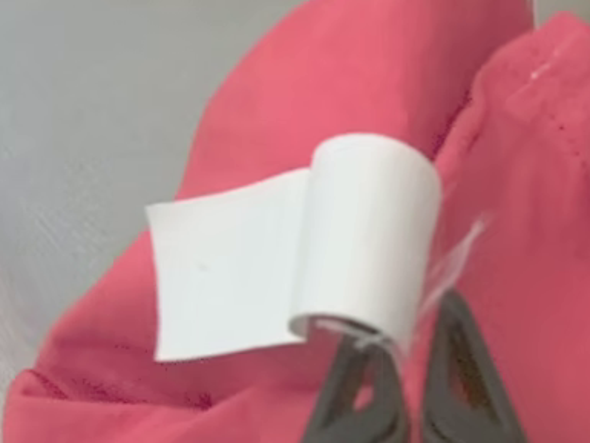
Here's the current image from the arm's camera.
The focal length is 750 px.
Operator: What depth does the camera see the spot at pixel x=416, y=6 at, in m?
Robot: Around 0.125 m.
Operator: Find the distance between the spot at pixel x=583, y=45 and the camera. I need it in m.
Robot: About 0.125 m from the camera.
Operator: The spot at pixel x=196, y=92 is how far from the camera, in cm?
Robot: 68.3 cm or so.
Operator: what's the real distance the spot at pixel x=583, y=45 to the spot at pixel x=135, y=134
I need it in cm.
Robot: Somewhere around 57.6 cm.
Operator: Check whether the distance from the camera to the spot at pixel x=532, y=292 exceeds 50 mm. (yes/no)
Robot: yes
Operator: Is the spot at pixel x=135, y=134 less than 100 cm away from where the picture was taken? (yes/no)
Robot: yes
